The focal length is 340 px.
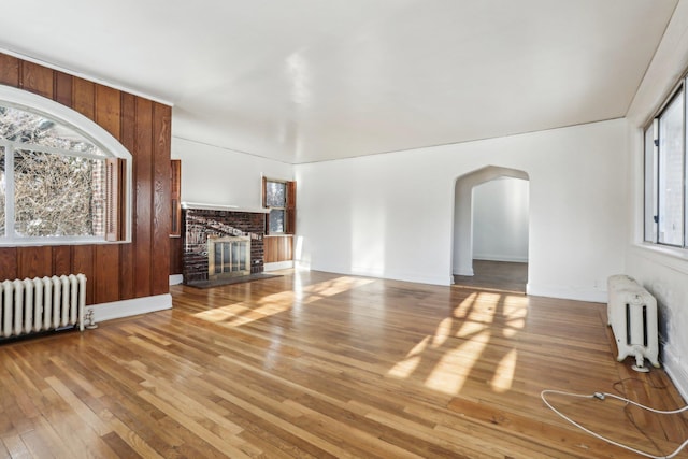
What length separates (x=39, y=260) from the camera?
347 cm

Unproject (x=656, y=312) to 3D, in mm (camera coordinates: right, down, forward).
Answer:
(2503, 663, 2750)

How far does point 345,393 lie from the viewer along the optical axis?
7.53ft

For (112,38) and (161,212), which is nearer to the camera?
(112,38)

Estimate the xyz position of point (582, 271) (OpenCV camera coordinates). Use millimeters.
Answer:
(3689, 650, 5316)

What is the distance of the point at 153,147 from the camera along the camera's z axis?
4391 millimetres

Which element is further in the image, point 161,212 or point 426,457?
point 161,212

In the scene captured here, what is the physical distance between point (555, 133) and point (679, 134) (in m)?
2.56

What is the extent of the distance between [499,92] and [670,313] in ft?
9.08

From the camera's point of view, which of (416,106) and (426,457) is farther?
(416,106)

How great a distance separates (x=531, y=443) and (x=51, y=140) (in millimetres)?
4975

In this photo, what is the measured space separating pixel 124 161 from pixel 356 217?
4808mm

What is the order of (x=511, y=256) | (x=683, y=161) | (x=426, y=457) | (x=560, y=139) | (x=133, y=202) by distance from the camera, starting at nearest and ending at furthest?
(x=426, y=457)
(x=683, y=161)
(x=133, y=202)
(x=560, y=139)
(x=511, y=256)

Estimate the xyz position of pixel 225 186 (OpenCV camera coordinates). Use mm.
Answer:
(-2523, -913, 7289)

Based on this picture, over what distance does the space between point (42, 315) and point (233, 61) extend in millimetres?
3173

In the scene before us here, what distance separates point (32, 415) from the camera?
79.0 inches

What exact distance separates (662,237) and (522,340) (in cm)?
190

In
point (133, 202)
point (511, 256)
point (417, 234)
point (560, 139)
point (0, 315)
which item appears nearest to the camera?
point (0, 315)

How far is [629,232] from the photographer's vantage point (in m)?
4.75

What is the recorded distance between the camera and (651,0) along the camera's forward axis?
2.43 m

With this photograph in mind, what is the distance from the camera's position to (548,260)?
5.59 meters

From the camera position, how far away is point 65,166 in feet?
12.5

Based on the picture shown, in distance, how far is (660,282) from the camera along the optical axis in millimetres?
3062
